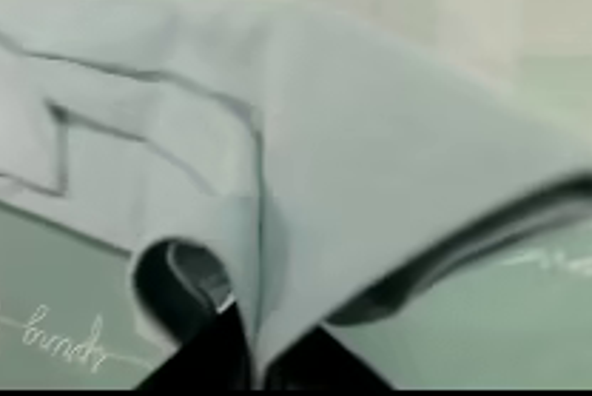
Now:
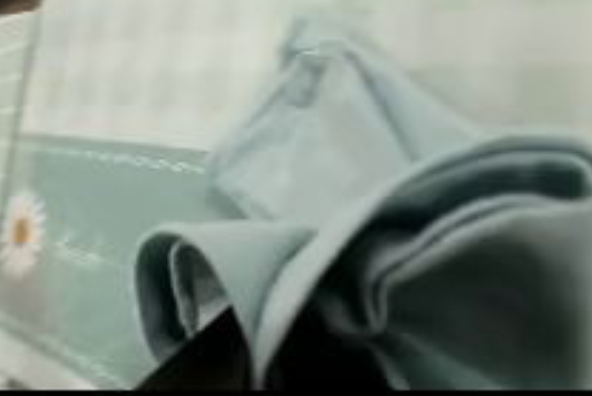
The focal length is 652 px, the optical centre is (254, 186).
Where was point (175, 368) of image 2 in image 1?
on the gripper
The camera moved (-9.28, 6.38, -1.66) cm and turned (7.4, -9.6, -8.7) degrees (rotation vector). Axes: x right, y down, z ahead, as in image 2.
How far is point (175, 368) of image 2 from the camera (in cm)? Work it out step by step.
Match in image 1: it moves with the camera, so can't triangulate
Estimated depth: about 14.2 cm
